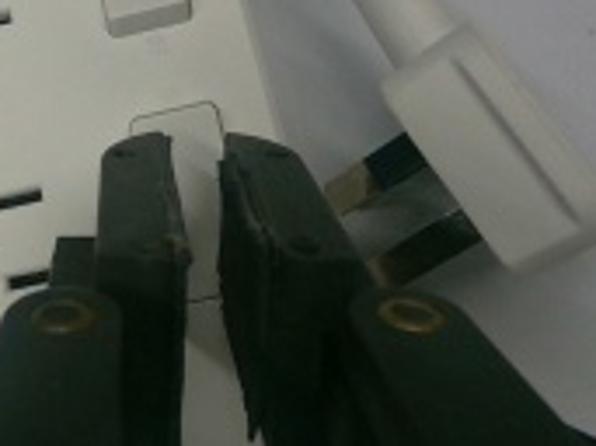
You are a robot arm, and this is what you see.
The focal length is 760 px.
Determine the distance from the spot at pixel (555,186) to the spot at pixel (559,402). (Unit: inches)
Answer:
1.8 in
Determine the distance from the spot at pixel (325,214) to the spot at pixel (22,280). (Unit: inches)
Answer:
2.0 in
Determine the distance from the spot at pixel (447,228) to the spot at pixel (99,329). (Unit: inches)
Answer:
3.0 in
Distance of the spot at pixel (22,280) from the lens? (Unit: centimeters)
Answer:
10.8 cm
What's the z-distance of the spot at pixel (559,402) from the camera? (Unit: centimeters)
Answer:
14.0 cm
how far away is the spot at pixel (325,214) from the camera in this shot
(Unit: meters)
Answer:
0.081 m
